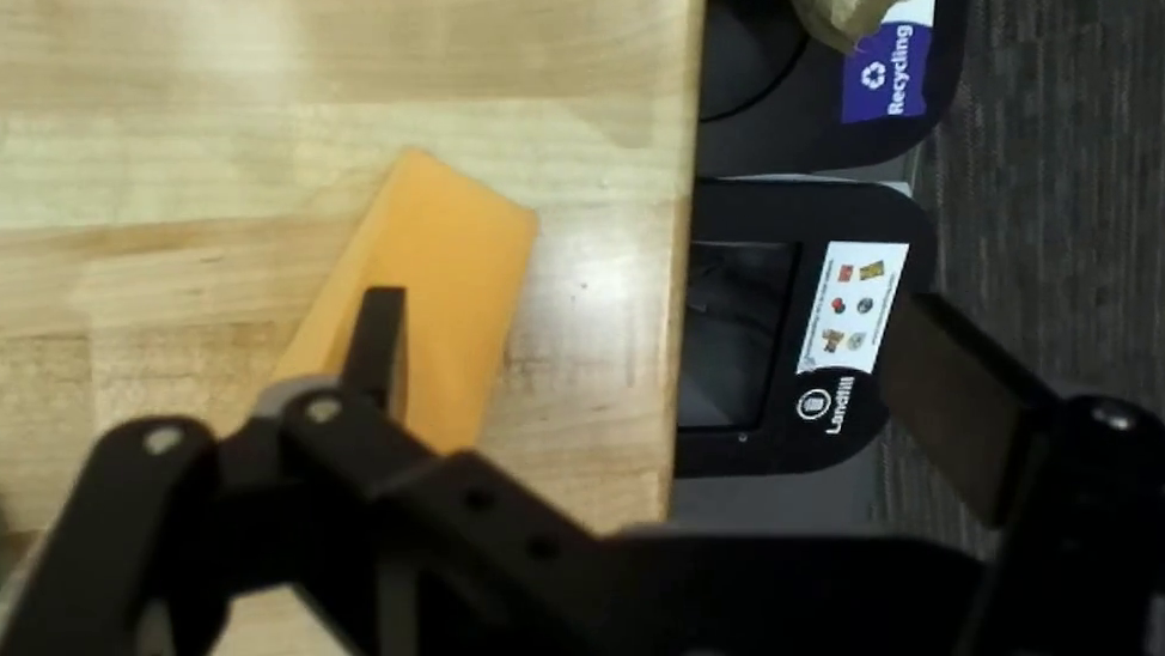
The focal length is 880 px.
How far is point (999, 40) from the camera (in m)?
1.378
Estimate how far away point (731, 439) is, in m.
0.841
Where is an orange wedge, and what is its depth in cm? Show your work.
Position in the image: (451, 285)
Opposite edges: (336, 262), (508, 334)
Size in the image = √((508 - 336)² + (334 - 262)²) = 186 px
Actual size ≈ 4.2 cm
Distance from the camera = focal length × actual size / size in the image = 880 × 4.2 / 186 = 19.9 cm
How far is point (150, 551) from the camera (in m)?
0.088
